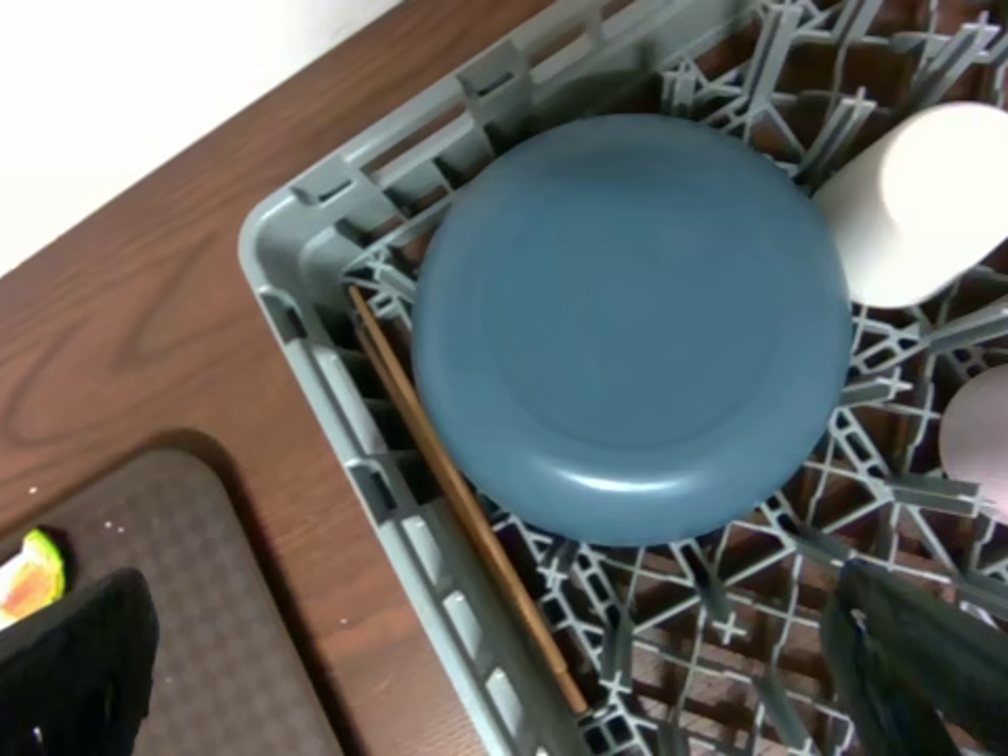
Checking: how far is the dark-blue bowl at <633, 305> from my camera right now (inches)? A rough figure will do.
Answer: 11in
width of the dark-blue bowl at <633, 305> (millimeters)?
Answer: 178mm
